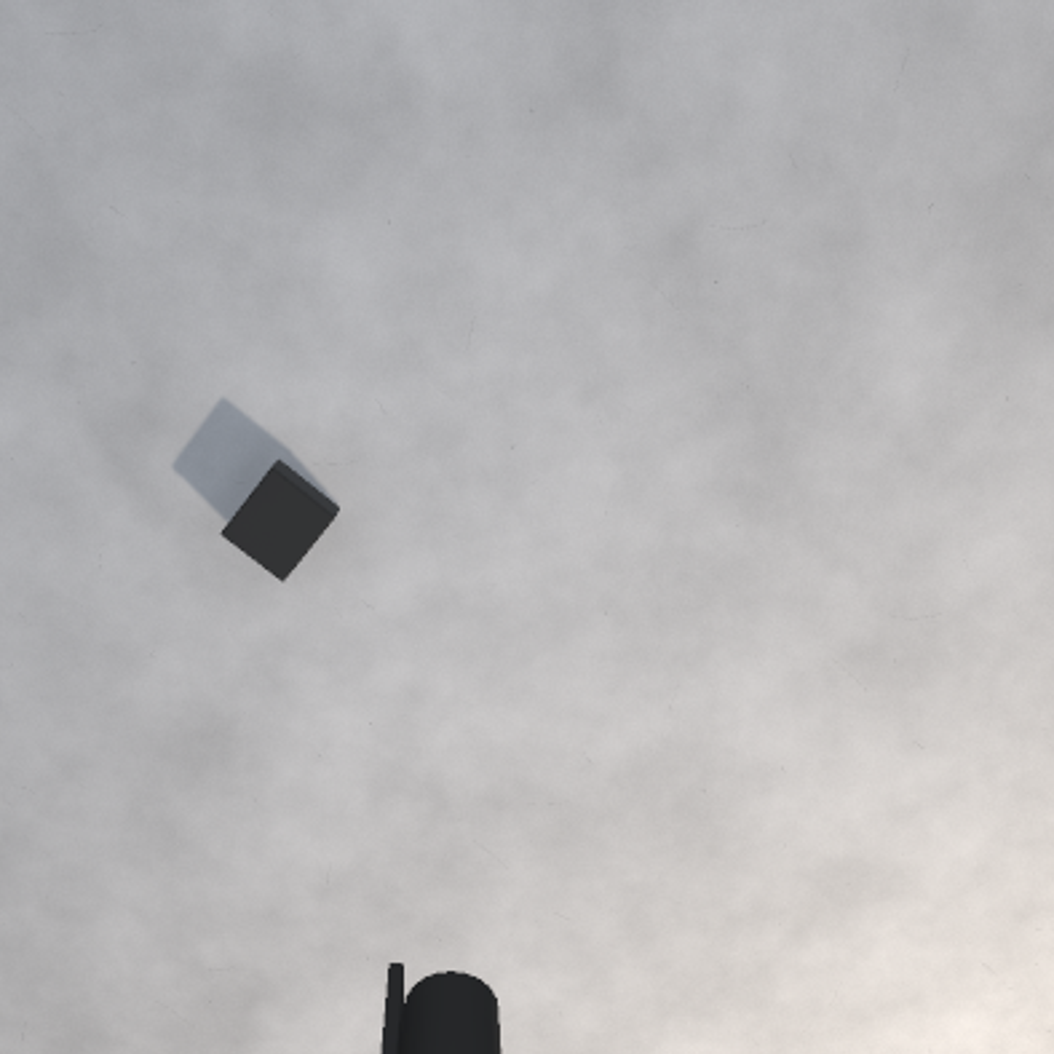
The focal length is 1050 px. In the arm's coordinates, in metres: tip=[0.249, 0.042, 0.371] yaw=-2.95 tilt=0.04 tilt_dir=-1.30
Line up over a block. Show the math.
Block: pixel (279, 520)
Where the gripper would land: (375, 505)
Gap right in the picture ≈ -0.034 m
Gap up in the picture ≈ -0.003 m
Picture right, in the arm's axes = (cos(yaw), sin(yaw)) = (cos(-2.95), sin(-2.95)) = (-0.982, -0.190)
Picture up, in the arm's axes = (-sin(yaw), cos(yaw)) = (0.190, -0.982)
Move = gap right × picture right + gap up × picture up = -0.034 × (-0.982, -0.190) + (-0.003) × (0.190, -0.982) = (0.033, 0.009) m
New position = tip + move = (0.249, 0.042) + (0.033, 0.009) = (0.282, 0.051) m
Length of the move = √(0.033² + 0.009²) = 0.034 m
Lined up before moving (within 0.02 m)? 0.034 ≥ 0.02, so no
